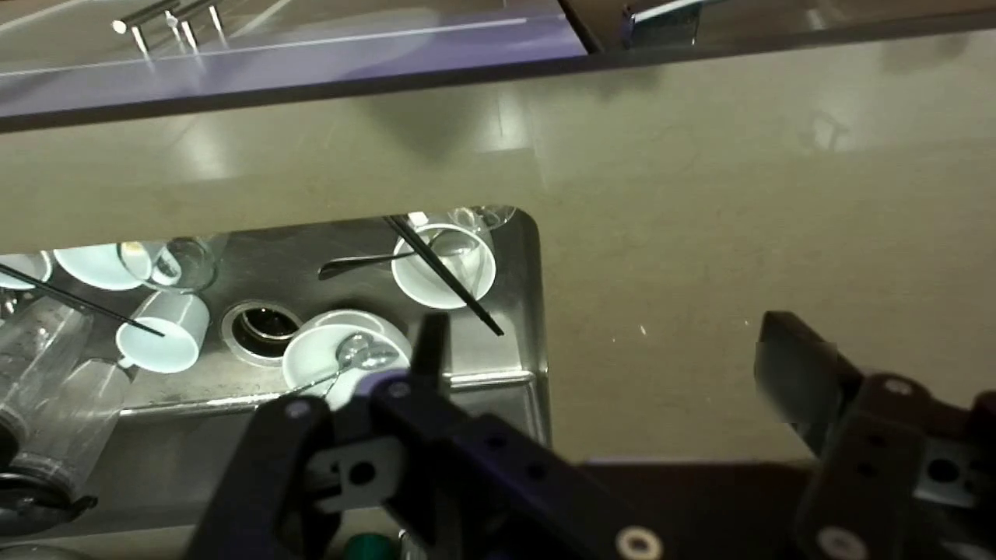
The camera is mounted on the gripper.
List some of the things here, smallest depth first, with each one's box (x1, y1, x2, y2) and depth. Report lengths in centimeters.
- black chopstick: [384, 215, 504, 336]; 57.4 cm
- white bowl: [53, 243, 142, 291]; 60.0 cm
- white mug: [0, 251, 54, 290]; 60.7 cm
- white bowl: [391, 223, 496, 310]; 64.0 cm
- metal spoon: [318, 229, 477, 281]; 64.2 cm
- clear glass cup: [117, 235, 227, 294]; 64.8 cm
- clear glass cup: [0, 297, 93, 446]; 66.3 cm
- white mug: [116, 292, 210, 373]; 68.2 cm
- clear glass cup: [10, 359, 130, 499]; 68.6 cm
- white bowl: [282, 310, 412, 410]; 73.6 cm
- stainless steel sink: [43, 212, 550, 537]; 79.5 cm

